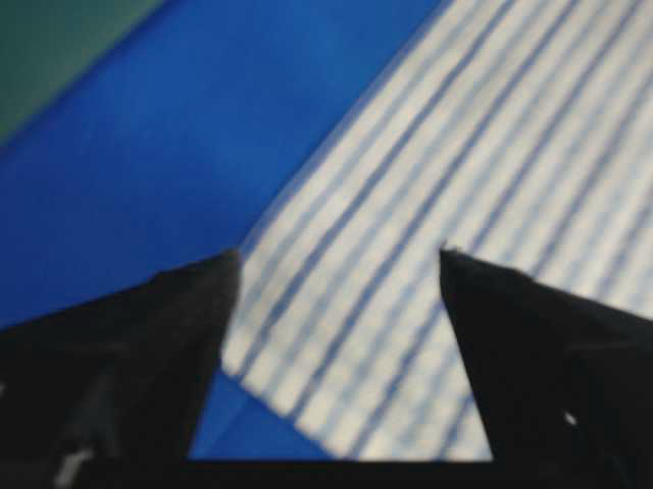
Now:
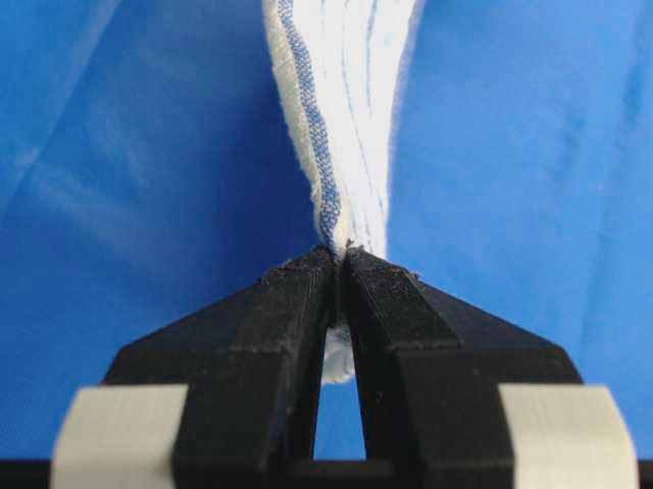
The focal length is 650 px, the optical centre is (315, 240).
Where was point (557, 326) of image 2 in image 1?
out of view
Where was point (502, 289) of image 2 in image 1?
out of view
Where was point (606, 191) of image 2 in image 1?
out of view
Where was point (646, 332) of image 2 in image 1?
out of view
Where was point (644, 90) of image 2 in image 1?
out of view
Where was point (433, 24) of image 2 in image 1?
out of view
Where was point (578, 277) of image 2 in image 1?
out of view
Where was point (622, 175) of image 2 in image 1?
out of view
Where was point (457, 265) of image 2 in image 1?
out of view
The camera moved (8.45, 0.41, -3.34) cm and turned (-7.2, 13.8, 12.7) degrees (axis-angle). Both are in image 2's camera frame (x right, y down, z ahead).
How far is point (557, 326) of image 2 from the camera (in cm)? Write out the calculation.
Same point in image 1: out of view, so can't triangulate
Depth ≈ 33.5 cm
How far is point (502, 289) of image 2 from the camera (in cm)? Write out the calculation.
Same point in image 1: out of view, so can't triangulate
Depth ≈ 33.7 cm
